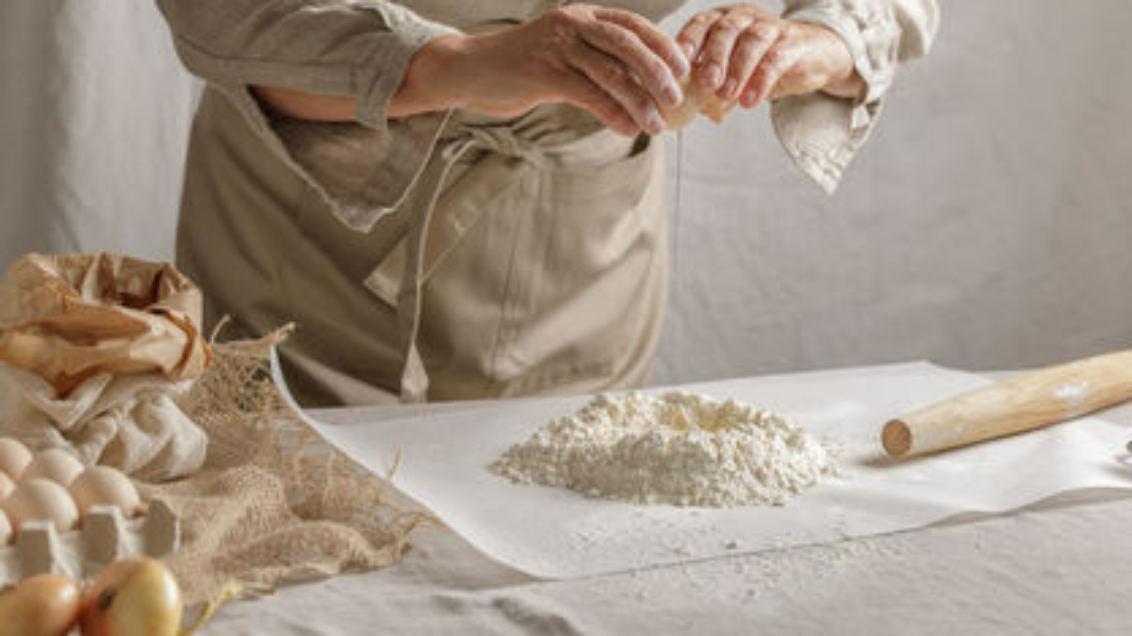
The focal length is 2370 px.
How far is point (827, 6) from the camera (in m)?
1.892
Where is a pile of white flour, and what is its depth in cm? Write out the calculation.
Position in the image: (670, 453)
Edge pixels: (507, 450), (830, 456)
Size in the image = √((830 − 507)² + (456 − 450)²) = 323 px
True size ≈ 22.1 cm
Depth = focal length × true size / size in the image = 2370 × 22.1 / 323 = 162.2 cm
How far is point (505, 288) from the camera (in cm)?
208.2
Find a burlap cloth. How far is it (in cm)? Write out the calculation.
Position in the image: (272, 491)
Edge pixels: (188, 393), (342, 569)
Size in the image = √((342 − 188)² + (569 − 393)²) = 234 px
True size ≈ 15.0 cm
Depth = focal length × true size / size in the image = 2370 × 15.0 / 234 = 151.9 cm
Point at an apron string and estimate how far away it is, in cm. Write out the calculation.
Position in the image: (418, 244)
Edge pixels: (402, 401), (488, 128)
Size in the image = √((488 − 402)² + (401 − 128)²) = 286 px
True size ≈ 23.9 cm
Depth = focal length × true size / size in the image = 2370 × 23.9 / 286 = 198.1 cm
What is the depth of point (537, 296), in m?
2.098
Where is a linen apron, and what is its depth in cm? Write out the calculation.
Position in the image: (472, 280)
Edge pixels: (180, 253), (662, 269)
Size in the image = √((662 − 180)² + (269 − 253)²) = 482 px
True size ≈ 42.1 cm
Depth = focal length × true size / size in the image = 2370 × 42.1 / 482 = 207.0 cm
